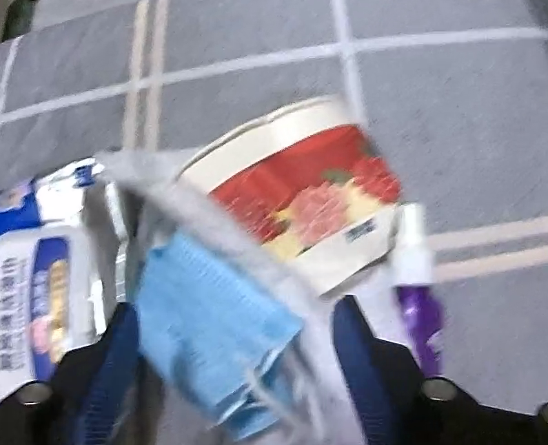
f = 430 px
Next: the point at column 225, row 5 or the purple spray bottle seen at column 419, row 294, which is closer to the camera?
Answer: the purple spray bottle seen at column 419, row 294
Which is nearer to us in this shot, the blue face mask seen at column 209, row 322 or the point at column 158, row 7?
Answer: the blue face mask seen at column 209, row 322
distance from camera to the point at column 169, row 156 (millimetres)? No need to be exact.
Answer: 206mm
checking depth order, the point at column 207, row 264 or the point at column 142, row 108 nearer the camera?
Answer: the point at column 207, row 264
More than 70mm between the camera and the point at column 142, row 324?
Answer: yes
